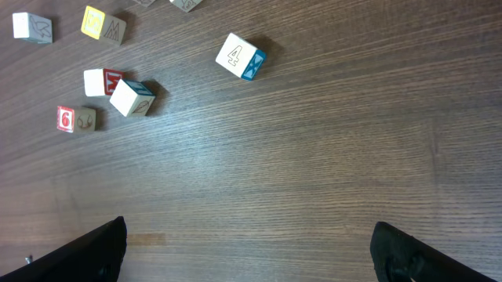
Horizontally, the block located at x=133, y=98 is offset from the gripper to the left.
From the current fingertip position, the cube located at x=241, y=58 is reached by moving 0.008 m left, 0.043 m up and 0.166 m forward.
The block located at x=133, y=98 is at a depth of 0.272 m.
